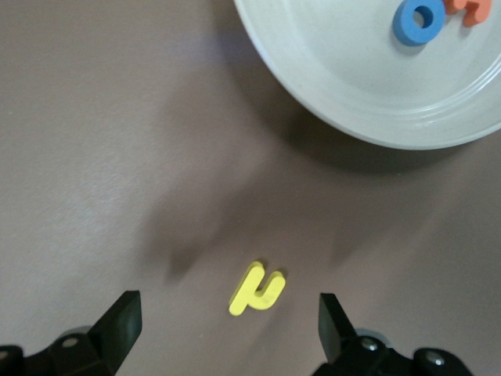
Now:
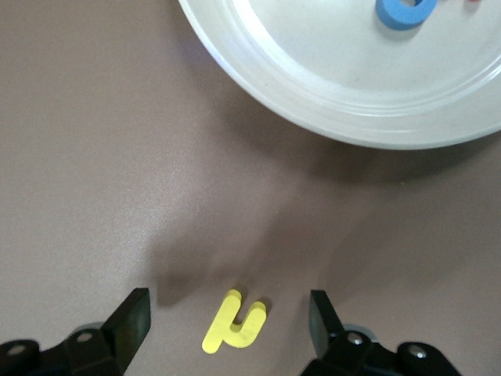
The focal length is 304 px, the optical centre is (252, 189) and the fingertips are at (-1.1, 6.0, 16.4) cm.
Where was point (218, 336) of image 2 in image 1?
[243, 300]
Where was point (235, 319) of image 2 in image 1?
[259, 286]
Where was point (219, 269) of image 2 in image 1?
[245, 243]
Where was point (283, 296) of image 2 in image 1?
[298, 267]
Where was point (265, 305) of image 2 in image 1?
[283, 274]
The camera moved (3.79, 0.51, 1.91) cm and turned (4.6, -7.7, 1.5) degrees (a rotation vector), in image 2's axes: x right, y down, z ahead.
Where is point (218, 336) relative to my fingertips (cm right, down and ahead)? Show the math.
In image 1: (243, 300)
Lens distortion: small
Without the rotation = (243, 300) rotated by (-4.6, 7.7, -1.5) degrees = (288, 329)
Disparity in x = 288 - 218 = 70 px
Pixels from centre = 288 - 252 = 36 px
Depth = (focal length * move right - pixels from centre * move ahead) / disparity = (304 * 3.79 - 36 * 1.91) / 70 = (1152.16 - 68.76) / 70 = 1083.4 / 70 = 15.5 cm
Right of the camera = (x - centre x) * depth / focal length = (218 - 252) * 15.5 / 304 = -1.7 cm
Down from the camera = (y - centre y) * depth / focal length = (336 - 189) * 15.5 / 304 = 7.5 cm
From the fingertips = (right, down, depth) - fingertips = (-1.7, 7.5, 15.5) - (-1.1, 6.0, 16.4) = (-0.6, 1.5, -0.9) cm
Between the fingers? maybe
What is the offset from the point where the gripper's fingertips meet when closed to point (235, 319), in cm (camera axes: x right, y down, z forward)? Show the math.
In image 1: (259, 286)
Lens distortion: small
Without the rotation = (259, 286) rotated by (-4.6, 7.7, -1.5) degrees = (304, 314)
Disparity in x = 304 - 235 = 69 px
Pixels from centre = 304 - 252 = 52 px
Depth = (focal length * move right - pixels from centre * move ahead) / disparity = (304 * 3.79 - 52 * 1.91) / 69 = (1152.16 - 99.32) / 69 = 1052.84 / 69 = 15.3 cm
Right of the camera = (x - centre x) * depth / focal length = (235 - 252) * 15.3 / 304 = -0.9 cm
Down from the camera = (y - centre y) * depth / focal length = (319 - 189) * 15.3 / 304 = 6.5 cm
From the fingertips = (right, down, depth) - fingertips = (-0.9, 6.5, 15.3) - (-1.1, 6.0, 16.4) = (0.2, 0.5, -1.1) cm
Between the fingers? yes
